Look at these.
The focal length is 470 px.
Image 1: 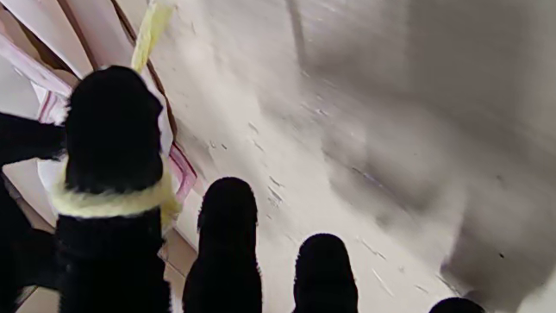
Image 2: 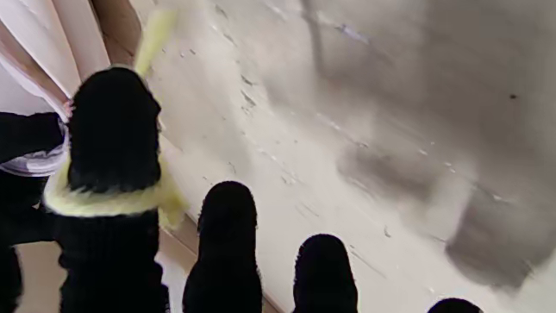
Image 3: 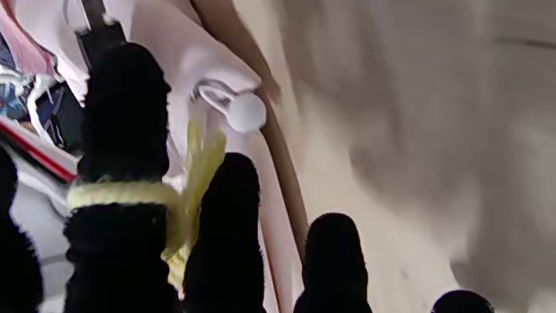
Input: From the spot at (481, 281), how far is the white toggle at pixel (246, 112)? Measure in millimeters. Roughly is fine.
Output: Roughly 120 mm
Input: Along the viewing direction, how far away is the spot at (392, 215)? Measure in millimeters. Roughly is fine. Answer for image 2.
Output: Roughly 183 mm
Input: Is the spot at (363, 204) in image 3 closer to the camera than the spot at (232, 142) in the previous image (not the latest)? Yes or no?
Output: Yes
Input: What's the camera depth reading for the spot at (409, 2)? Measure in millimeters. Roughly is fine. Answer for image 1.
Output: Roughly 101 mm
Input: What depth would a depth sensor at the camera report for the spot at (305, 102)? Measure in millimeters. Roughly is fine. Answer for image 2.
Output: Roughly 177 mm
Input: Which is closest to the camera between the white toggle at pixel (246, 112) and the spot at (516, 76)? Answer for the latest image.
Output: The spot at (516, 76)
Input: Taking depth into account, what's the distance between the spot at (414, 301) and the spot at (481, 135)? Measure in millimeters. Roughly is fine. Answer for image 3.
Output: Roughly 103 mm
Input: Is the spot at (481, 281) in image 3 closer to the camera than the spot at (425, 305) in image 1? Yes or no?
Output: Yes
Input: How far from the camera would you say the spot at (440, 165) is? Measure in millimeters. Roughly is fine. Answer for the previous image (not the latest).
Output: Roughly 141 mm
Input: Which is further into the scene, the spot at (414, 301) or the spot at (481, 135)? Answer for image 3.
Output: The spot at (414, 301)
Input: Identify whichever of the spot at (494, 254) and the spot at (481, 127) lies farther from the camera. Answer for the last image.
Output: The spot at (494, 254)
